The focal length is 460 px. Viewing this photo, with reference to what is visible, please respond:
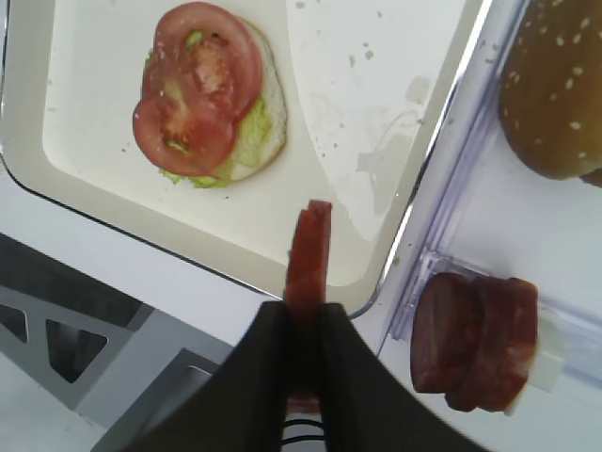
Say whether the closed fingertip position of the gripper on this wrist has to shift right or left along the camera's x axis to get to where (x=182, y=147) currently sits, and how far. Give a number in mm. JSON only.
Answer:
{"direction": "left", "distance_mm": 66}

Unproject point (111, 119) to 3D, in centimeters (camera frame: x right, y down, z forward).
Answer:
(-11.9, -5.8, 28.7)

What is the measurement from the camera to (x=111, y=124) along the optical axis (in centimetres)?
28.8

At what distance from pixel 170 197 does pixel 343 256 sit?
115 mm

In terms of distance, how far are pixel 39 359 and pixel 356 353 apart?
0.456 metres

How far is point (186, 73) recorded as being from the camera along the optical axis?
0.779 feet

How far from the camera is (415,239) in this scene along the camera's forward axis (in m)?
0.248

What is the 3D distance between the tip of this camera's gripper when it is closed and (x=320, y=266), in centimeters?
1.9

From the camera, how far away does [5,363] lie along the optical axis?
16.46 inches

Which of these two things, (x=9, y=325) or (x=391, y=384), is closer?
(x=391, y=384)

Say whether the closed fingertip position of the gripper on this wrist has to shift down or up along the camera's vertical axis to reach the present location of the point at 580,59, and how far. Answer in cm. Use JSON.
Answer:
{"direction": "up", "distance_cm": 7.7}

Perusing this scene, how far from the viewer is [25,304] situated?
1.460 ft

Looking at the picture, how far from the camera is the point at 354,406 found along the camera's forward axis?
2.85 inches

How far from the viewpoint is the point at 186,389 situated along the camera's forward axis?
19.48 inches

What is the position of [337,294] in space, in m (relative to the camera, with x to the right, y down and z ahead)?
(0.019, 0.047, 0.262)

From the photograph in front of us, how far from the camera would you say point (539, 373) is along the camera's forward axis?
0.654 feet

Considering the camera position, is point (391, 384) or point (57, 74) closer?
point (391, 384)

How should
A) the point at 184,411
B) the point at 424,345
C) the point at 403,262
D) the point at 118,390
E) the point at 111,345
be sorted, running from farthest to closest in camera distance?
the point at 111,345 > the point at 118,390 > the point at 403,262 > the point at 424,345 > the point at 184,411

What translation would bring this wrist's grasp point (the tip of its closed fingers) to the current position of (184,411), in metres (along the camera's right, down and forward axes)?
(-0.018, -0.002, -0.048)

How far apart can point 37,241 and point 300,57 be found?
0.777 ft

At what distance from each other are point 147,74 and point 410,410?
22.6 centimetres

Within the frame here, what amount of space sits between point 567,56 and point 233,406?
135 millimetres

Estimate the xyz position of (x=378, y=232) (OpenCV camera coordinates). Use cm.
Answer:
(4.1, 1.1, 25.1)

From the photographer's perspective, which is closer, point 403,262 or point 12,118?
point 403,262

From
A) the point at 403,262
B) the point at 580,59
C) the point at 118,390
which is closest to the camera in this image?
the point at 580,59

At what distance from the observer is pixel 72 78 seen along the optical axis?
0.289 meters

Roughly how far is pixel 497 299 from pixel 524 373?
3.1 cm
